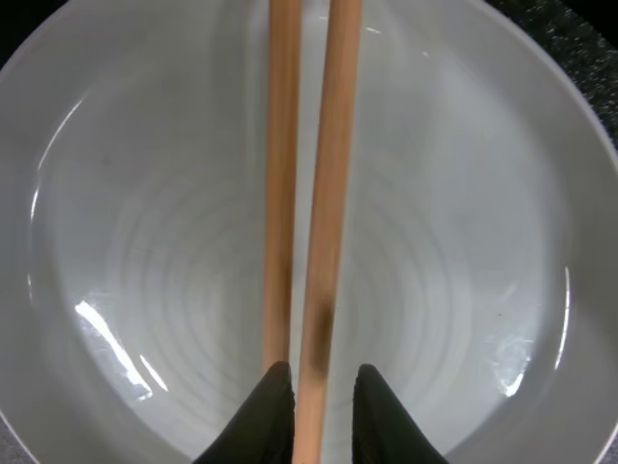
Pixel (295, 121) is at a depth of 11.3 cm.
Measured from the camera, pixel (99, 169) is 12.8 cm away.
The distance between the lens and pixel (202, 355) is 14.1 cm.
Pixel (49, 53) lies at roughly 10.6 cm from the camera.
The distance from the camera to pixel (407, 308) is 12.5 cm.
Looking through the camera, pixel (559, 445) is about 11.4 cm away.
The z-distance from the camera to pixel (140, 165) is 12.6 cm.
